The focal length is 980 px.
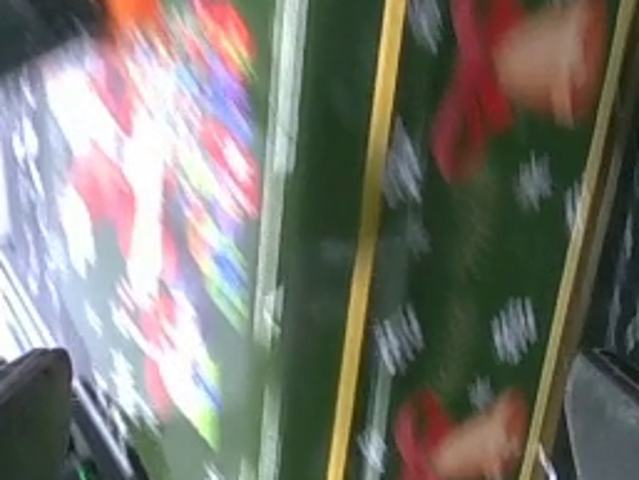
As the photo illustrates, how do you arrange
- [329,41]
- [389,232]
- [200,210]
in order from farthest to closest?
[200,210]
[389,232]
[329,41]

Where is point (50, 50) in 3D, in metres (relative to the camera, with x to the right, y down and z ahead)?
(-0.057, -0.040, 0.209)

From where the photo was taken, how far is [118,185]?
224mm

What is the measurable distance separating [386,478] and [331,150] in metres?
0.071

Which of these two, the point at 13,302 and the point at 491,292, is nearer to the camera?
the point at 491,292

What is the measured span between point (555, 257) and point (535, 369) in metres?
0.025

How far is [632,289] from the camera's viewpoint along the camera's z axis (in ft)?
0.580

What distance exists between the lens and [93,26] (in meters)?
0.210

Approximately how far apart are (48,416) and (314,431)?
0.167 ft

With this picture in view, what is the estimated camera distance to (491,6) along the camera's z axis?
14.3 centimetres

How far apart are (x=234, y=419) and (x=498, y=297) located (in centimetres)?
5.2

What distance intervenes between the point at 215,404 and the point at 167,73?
0.205ft

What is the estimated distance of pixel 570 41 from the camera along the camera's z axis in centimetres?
15.3

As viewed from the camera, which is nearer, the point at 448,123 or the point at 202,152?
the point at 448,123

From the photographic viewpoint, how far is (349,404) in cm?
17.0

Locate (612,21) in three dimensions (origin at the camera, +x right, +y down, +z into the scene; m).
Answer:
(0.047, -0.035, 0.155)

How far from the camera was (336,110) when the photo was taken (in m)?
0.141

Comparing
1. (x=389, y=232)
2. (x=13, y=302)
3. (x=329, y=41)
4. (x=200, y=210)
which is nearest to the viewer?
(x=329, y=41)

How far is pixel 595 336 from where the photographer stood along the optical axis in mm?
188

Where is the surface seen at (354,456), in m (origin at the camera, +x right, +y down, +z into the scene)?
(0.006, 0.039, 0.176)

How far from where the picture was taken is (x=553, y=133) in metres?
0.160

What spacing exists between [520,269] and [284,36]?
0.209ft

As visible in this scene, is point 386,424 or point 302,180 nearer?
point 302,180
